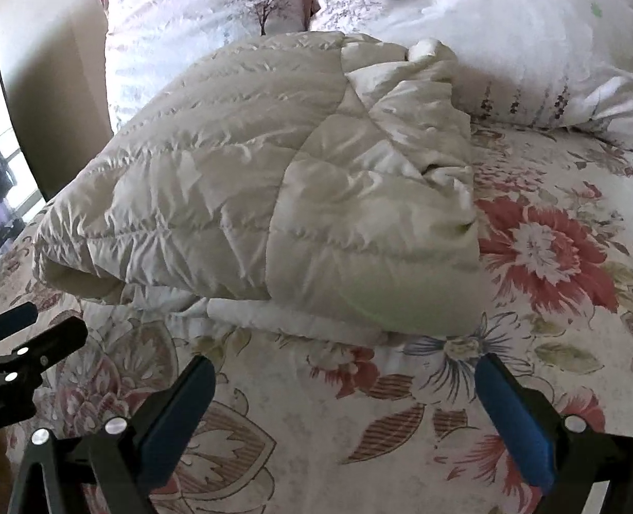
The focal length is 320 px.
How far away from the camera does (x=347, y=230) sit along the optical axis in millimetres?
106

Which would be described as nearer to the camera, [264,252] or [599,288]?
[264,252]

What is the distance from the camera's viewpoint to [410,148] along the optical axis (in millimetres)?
137

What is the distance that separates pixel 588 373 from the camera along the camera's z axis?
0.335ft

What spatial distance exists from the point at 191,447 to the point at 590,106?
1.642 feet

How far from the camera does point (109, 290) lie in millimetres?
169

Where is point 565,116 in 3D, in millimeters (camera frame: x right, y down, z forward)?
(305, -184, 275)

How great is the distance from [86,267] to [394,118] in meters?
0.18

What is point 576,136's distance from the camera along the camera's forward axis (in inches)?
11.66

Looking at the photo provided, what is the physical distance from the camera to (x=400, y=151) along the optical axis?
13.5cm

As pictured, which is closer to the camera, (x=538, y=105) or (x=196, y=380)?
(x=196, y=380)

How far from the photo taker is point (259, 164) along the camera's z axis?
0.12 m

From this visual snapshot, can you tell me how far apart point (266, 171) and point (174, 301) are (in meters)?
0.10

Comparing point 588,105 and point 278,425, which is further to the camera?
point 588,105

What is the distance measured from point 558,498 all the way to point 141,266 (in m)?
0.15

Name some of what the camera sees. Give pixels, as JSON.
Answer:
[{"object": "window", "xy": [21, 172]}]

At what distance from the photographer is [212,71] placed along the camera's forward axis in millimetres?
197

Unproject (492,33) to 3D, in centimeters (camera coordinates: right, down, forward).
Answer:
(18.9, -26.0, 25.0)
